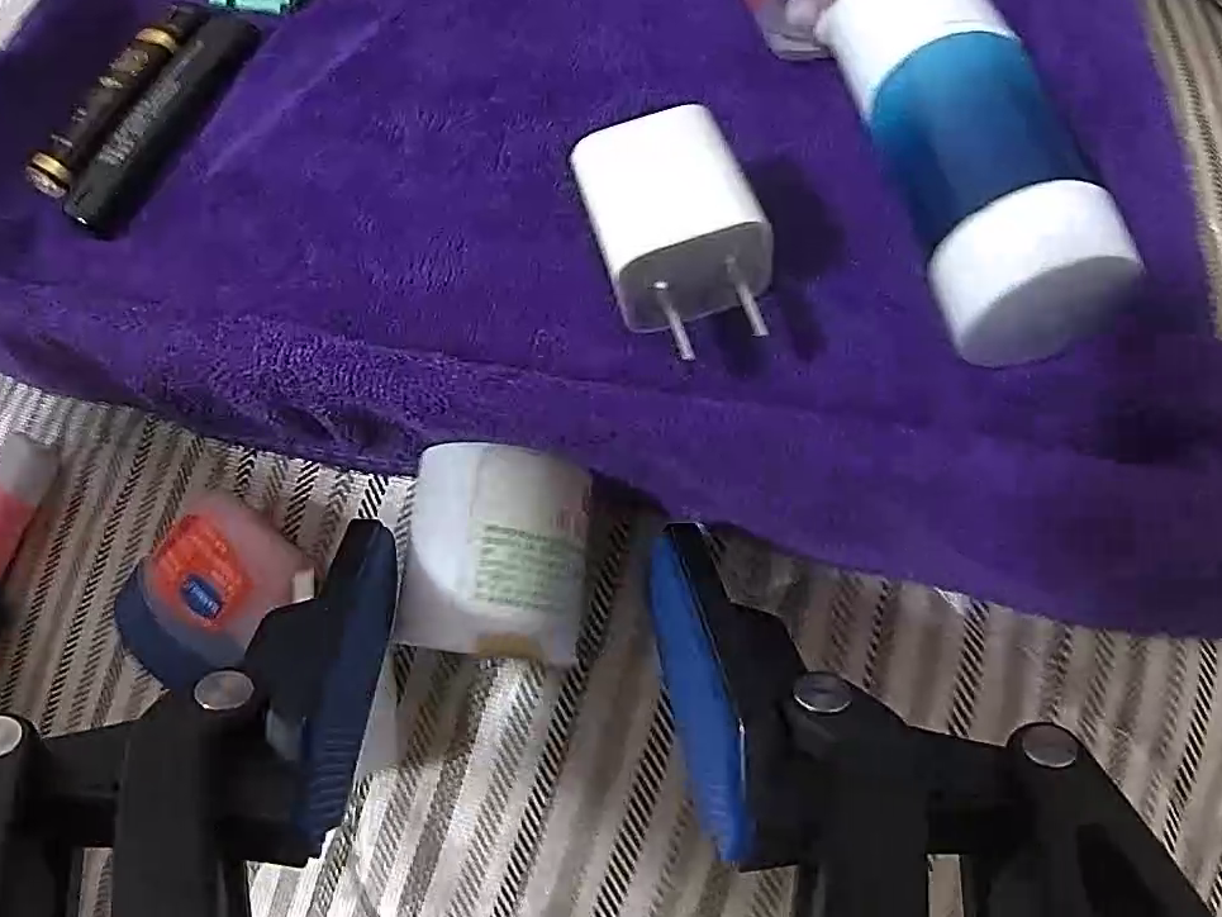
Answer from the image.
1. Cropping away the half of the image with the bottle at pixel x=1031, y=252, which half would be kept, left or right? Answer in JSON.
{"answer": "left"}
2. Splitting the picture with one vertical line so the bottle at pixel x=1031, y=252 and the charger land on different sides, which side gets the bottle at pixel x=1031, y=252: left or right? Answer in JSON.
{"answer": "right"}
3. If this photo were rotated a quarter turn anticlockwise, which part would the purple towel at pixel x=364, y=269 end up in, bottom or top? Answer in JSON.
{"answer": "bottom"}
